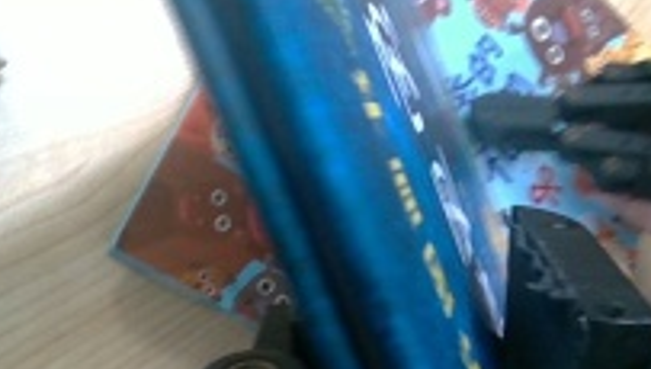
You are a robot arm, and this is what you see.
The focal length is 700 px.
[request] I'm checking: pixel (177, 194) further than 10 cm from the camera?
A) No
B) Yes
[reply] B) Yes
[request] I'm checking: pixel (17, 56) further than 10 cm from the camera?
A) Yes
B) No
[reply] A) Yes
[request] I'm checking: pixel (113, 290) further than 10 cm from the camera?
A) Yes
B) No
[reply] A) Yes
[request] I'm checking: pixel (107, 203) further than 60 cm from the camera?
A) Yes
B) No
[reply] B) No
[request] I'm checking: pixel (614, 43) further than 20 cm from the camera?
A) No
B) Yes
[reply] B) Yes
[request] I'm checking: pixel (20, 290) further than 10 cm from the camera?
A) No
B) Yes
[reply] B) Yes
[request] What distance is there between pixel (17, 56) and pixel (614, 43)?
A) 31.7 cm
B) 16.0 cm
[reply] A) 31.7 cm
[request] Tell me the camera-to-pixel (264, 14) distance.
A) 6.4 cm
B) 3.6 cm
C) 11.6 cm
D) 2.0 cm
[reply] A) 6.4 cm
